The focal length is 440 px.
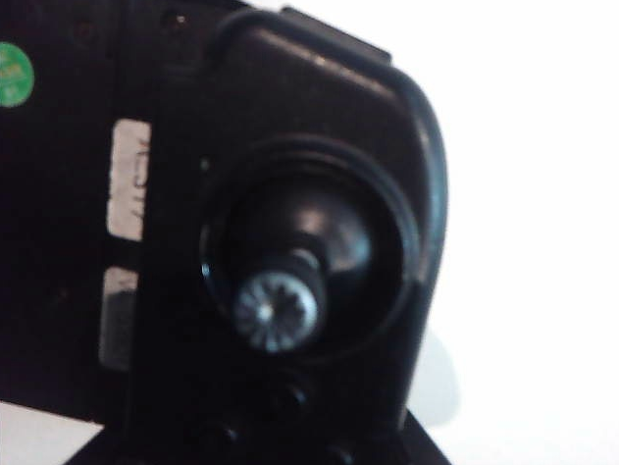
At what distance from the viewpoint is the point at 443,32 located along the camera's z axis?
8.9 cm

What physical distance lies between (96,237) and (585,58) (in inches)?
3.86

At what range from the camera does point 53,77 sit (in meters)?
0.07

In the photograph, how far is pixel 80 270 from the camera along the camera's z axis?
0.08 meters

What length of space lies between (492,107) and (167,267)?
2.84 inches

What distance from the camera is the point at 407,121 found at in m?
0.06

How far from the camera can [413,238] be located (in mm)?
58

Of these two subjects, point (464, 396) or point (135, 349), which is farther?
point (464, 396)

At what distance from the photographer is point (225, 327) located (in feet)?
0.21

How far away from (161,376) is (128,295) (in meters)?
0.02

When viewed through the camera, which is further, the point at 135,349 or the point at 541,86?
the point at 541,86

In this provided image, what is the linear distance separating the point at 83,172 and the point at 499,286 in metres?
0.09

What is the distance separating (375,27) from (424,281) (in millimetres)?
57

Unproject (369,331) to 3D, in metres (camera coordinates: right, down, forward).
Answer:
(0.008, 0.014, 0.062)

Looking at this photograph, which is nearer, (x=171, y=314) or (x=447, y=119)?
(x=171, y=314)

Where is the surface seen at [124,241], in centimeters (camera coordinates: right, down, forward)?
(-3.1, 0.2, 7.6)

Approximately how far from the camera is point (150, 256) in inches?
2.44

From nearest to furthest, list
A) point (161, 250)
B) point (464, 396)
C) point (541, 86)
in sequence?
1. point (161, 250)
2. point (541, 86)
3. point (464, 396)

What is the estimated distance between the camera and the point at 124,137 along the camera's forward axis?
7.0 cm

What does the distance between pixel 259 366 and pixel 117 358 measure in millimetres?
34

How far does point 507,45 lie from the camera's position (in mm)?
88

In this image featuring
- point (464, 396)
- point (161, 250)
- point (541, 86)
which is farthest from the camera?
point (464, 396)

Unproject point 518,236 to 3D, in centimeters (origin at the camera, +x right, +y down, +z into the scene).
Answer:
(4.7, 0.1, 10.1)
